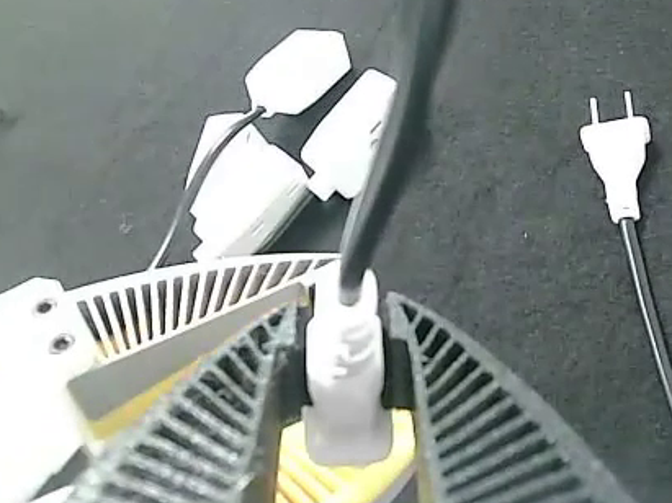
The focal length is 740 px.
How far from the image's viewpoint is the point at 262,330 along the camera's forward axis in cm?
11.9

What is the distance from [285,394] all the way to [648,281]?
0.164 m

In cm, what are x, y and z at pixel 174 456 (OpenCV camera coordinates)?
(-1.9, 2.5, 9.2)

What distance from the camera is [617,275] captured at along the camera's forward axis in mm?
241

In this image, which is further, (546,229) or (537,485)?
(546,229)

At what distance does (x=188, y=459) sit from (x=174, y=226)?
0.887 ft

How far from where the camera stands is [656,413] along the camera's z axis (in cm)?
21.3

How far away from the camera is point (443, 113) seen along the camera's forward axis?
31.5 centimetres

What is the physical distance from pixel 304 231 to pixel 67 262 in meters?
0.133

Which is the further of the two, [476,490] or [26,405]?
[26,405]

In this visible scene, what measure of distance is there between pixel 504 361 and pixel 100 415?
0.135 m

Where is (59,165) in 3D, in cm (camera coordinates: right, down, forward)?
(-15.3, -4.8, 42.7)

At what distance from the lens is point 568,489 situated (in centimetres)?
8.7

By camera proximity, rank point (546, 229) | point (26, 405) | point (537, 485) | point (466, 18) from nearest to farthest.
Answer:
point (537, 485)
point (26, 405)
point (546, 229)
point (466, 18)

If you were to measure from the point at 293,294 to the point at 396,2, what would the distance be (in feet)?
0.812

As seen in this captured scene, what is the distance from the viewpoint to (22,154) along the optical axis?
45.1 centimetres

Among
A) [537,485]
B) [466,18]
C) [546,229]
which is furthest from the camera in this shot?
[466,18]

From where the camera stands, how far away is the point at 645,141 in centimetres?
25.8

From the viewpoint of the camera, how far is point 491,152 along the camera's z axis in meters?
0.292

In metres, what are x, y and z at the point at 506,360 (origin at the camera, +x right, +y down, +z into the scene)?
(0.056, 0.036, 0.243)

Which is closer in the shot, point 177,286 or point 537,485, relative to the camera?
point 537,485

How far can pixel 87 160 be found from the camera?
0.417 meters

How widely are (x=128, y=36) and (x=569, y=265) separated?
0.335 m
